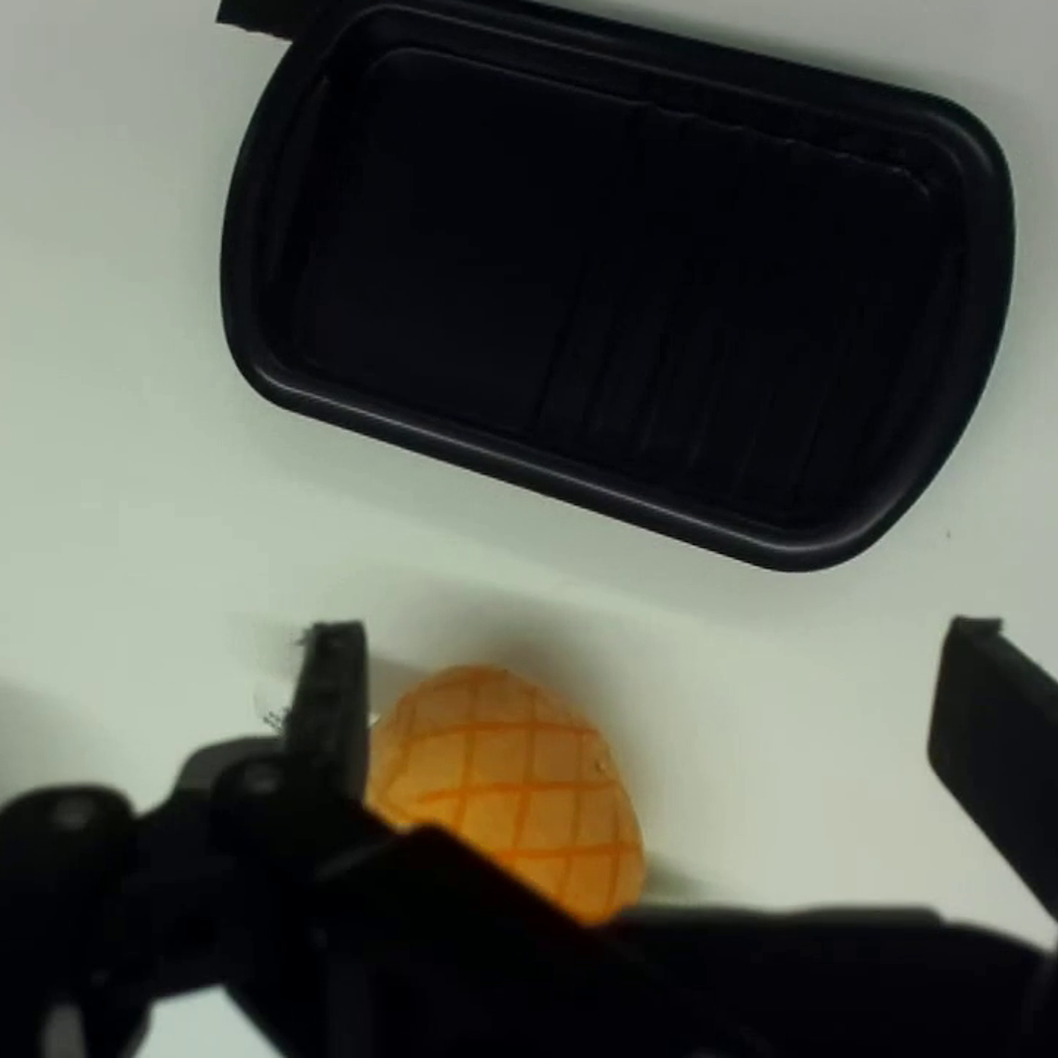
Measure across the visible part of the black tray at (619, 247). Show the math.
True span: about 26.1 cm
Opposite edges: (230, 187), (990, 364)
Span in the image = sqrt((990 - 230)^2 + (364 - 187)^2) = 780 px
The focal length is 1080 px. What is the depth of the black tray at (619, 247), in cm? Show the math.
Depth = focal length * true span / span in the image = 1080 * 26.1 / 780 = 36.1 cm
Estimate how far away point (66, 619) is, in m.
0.439
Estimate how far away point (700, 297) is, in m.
0.370
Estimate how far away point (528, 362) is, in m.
0.387
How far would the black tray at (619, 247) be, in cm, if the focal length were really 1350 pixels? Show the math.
Depth = focal length * true span / span in the image = 1350 * 26.1 / 780 = 45.2 cm
